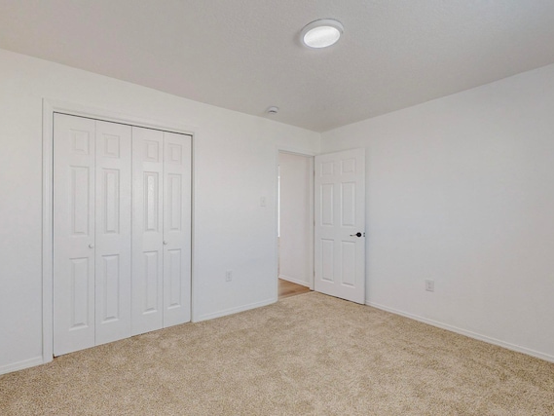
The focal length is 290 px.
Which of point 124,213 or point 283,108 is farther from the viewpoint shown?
point 283,108

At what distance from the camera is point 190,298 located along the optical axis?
10.1 feet

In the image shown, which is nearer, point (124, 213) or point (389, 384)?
point (389, 384)

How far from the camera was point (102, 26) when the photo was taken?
1.85m

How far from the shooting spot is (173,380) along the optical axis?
2038 millimetres

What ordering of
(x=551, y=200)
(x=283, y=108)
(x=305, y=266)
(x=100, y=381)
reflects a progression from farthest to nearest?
(x=305, y=266), (x=283, y=108), (x=551, y=200), (x=100, y=381)

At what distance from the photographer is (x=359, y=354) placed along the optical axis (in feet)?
7.98

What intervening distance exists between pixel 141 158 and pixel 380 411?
2727 mm

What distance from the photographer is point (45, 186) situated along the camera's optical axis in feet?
7.31

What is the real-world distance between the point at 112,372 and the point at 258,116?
2926 mm

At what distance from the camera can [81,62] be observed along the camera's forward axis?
229 centimetres

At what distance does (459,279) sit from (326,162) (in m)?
2.09

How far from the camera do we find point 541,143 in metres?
2.44

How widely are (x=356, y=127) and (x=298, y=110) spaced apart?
0.93m

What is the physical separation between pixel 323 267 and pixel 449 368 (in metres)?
2.07

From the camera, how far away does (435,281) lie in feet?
10.1

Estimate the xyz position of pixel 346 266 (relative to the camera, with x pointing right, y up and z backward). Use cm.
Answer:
(91, -77, -387)

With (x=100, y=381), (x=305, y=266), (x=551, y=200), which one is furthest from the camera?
(x=305, y=266)

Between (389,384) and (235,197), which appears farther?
(235,197)

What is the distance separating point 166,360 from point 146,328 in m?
0.64

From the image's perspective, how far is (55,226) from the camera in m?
2.32

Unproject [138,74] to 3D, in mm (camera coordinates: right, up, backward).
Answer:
(-1184, 1142, -2488)

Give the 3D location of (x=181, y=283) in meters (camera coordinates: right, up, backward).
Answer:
(-0.99, -0.79, -3.03)
